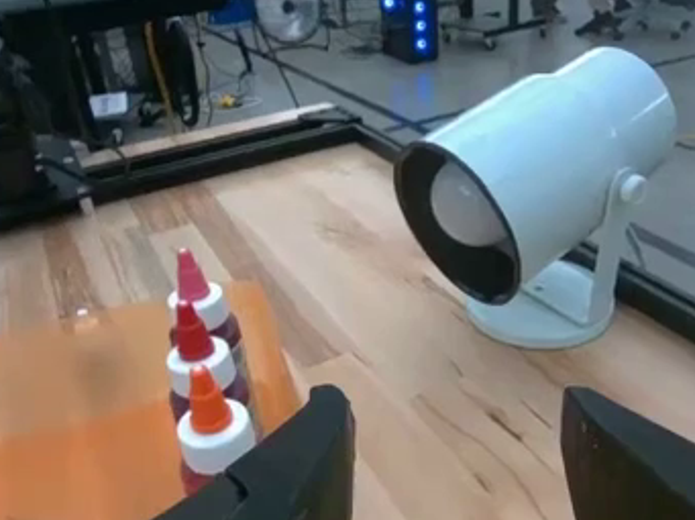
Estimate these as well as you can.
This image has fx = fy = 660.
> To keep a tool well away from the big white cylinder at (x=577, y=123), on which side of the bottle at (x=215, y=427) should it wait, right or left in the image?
Left.
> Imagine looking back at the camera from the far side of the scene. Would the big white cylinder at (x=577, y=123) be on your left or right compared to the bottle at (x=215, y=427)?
Left.
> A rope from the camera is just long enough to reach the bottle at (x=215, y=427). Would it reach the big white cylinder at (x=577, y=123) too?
No.
